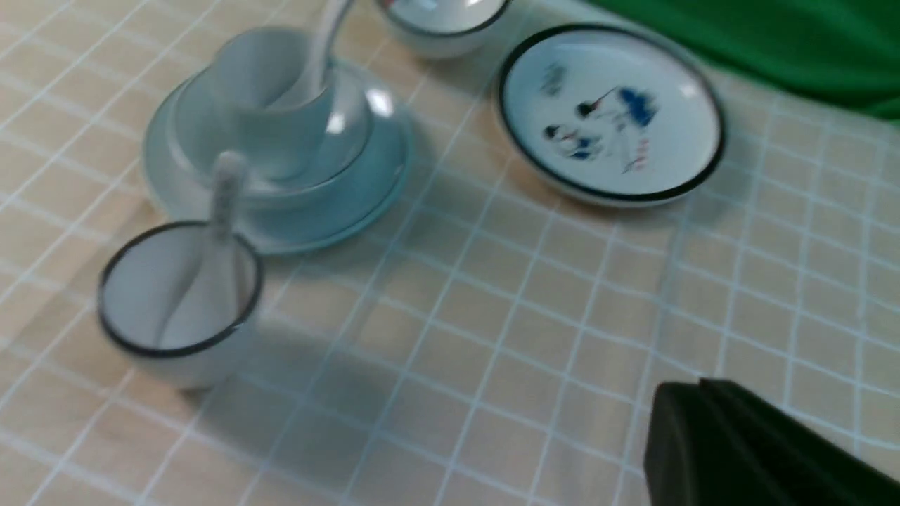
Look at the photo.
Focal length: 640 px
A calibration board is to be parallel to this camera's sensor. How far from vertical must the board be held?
~55°.
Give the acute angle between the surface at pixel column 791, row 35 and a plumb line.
~4°.
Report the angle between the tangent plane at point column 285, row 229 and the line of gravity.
~84°.
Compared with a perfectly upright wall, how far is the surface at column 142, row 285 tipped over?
~21°.
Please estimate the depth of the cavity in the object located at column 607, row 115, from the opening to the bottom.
~2 cm.
